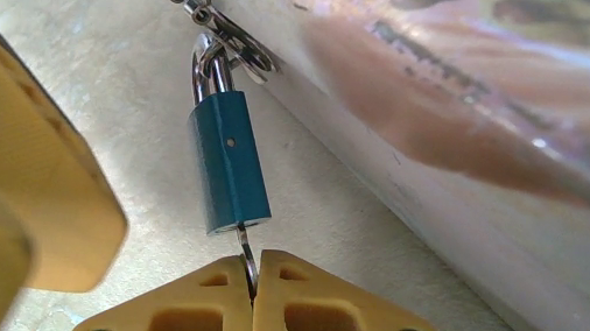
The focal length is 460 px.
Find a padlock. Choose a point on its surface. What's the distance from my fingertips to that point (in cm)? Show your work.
Where the fingertips would meet: pixel (255, 276), depth ≈ 9.4 cm
Padlock: pixel (236, 201), depth ≈ 8.0 cm
Ahead = object depth − fingertip depth = 8.0 − 9.4 = -1.4 cm
Right of the fingertips ≈ -0.4 cm
Down from the fingertips ≈ -1.8 cm
Straight-line distance = √(ahead² + right² + down²) = √((-1.4)² + (-0.4)² + (-1.8)²) = 2.3 cm
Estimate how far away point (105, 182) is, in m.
0.10
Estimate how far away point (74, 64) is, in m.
0.25
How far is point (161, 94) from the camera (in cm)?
19.7
